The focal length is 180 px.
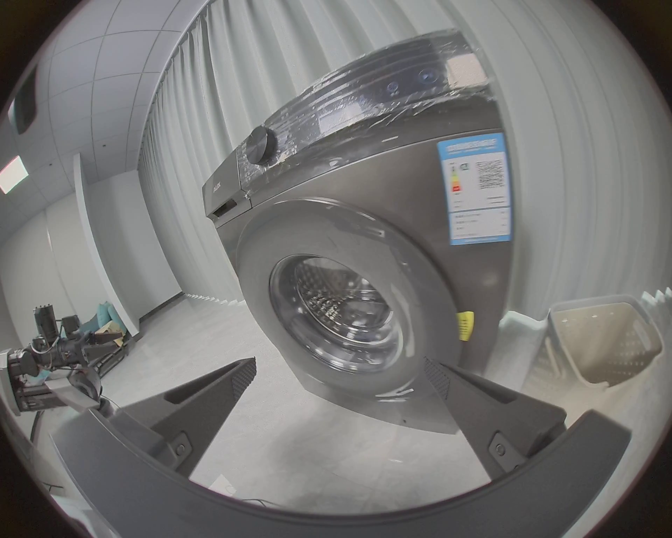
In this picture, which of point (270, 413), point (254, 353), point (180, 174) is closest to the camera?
point (270, 413)

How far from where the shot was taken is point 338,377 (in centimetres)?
46.0

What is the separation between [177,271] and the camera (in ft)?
9.095

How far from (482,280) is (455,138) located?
0.161 metres

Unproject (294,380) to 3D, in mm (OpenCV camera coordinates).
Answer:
(-196, 533, 776)

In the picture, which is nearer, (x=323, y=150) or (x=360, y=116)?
(x=360, y=116)

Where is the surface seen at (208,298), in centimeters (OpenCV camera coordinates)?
(-192.9, 45.4, 239.5)

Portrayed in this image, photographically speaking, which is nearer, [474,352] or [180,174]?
[474,352]

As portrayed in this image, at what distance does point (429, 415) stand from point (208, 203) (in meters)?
0.788

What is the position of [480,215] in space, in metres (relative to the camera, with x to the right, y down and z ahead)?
(0.151, -0.056, 0.154)

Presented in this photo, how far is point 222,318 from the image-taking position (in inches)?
65.05

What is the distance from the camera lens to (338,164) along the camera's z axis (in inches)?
7.95

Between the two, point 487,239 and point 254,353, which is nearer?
point 487,239

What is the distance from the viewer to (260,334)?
122.1cm

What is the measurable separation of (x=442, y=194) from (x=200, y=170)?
5.699ft

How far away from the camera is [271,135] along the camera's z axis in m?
0.222

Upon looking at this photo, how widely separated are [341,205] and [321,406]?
744 mm

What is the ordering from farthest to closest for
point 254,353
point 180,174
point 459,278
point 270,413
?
point 180,174, point 254,353, point 270,413, point 459,278

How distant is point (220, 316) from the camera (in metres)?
1.732

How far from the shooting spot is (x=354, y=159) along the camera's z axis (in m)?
0.190

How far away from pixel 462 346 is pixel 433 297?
10.0 centimetres

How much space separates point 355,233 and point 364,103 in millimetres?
159

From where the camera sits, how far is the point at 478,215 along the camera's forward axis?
0.156 m
